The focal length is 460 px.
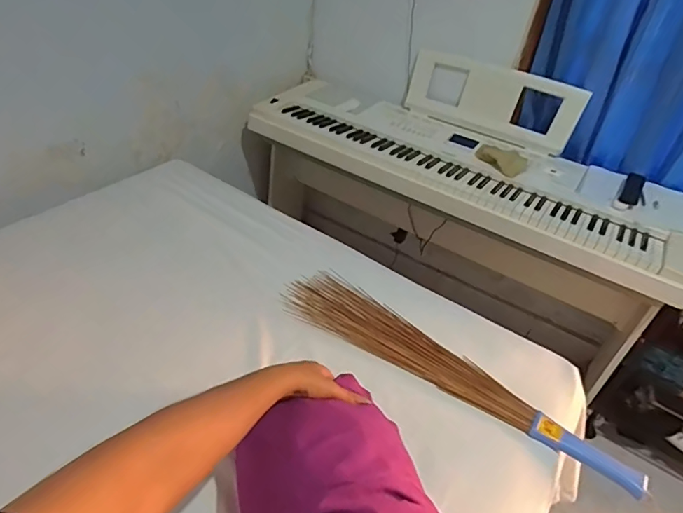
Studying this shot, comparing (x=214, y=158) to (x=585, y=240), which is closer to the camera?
(x=585, y=240)

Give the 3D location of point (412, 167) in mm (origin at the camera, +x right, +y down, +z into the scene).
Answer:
(217, -276, 1419)

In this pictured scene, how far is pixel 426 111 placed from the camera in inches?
66.10

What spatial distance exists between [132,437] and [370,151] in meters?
1.24

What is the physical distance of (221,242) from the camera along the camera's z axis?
1.21m

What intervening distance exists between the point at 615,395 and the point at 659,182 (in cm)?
69.1

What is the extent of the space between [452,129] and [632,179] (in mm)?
559

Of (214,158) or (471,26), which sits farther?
(214,158)

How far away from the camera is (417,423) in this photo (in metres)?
0.73

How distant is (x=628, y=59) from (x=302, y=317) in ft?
4.00

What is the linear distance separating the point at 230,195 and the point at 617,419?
1.46 m

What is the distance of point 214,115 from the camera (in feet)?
5.21

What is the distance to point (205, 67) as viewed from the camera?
1464 millimetres

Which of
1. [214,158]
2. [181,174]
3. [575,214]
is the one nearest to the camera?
[181,174]

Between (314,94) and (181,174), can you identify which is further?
(314,94)

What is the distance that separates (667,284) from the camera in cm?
113.2

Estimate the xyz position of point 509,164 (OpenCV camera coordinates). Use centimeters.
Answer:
(50.8, -28.3, 142.0)

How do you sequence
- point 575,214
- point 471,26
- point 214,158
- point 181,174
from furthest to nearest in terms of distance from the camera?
point 214,158
point 471,26
point 575,214
point 181,174

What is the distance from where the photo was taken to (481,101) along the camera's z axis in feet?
5.26

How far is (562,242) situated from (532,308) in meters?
0.61

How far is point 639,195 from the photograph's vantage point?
4.319 ft

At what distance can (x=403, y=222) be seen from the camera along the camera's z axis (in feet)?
5.82

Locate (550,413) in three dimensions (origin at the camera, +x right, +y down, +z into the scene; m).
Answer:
(0.367, 0.275, 0.850)
